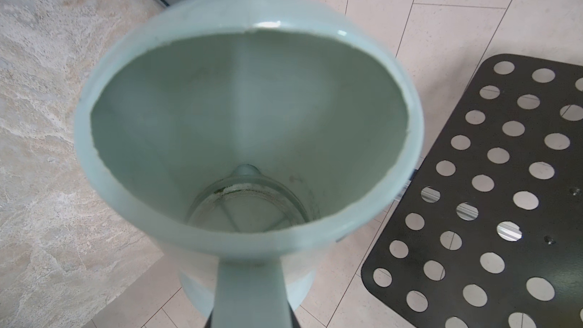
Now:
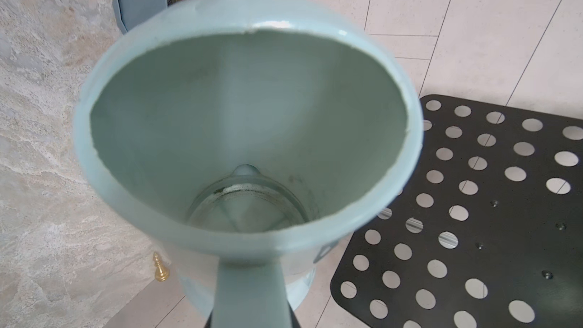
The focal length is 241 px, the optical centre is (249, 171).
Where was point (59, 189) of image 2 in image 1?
[67, 155]
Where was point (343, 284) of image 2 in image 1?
[377, 271]
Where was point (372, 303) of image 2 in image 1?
[410, 294]
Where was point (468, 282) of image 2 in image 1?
[531, 281]
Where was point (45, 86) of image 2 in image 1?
[40, 31]
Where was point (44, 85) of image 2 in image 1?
[39, 30]
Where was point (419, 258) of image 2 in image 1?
[470, 250]
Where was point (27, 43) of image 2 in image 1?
out of view
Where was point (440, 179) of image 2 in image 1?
[505, 158]
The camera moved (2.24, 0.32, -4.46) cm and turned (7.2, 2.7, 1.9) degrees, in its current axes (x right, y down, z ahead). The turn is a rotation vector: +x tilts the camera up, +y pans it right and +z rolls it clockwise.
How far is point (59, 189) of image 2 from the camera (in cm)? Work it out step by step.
In image 1: (67, 155)
Lens distortion: small
With the camera's turn undone = (67, 155) rotated by (-7.2, -2.7, -1.9) degrees = (48, 192)
Shift in x = 48 - 59 = -11 px
Pixels from centre = 48 - 249 = -201 px
Depth = (focal length * move right - pixels from centre * move ahead) / shift = (241 * 2.24 - (-201) * (-4.46)) / (-11) = (539.84 - 896.46) / (-11) = -356.62 / (-11) = 32.4 cm
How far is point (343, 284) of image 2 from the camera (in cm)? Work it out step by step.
In image 1: (377, 271)
Lens distortion: small, but non-square pixels can throw off triangulation
Depth by eye ≈ 36.9 cm
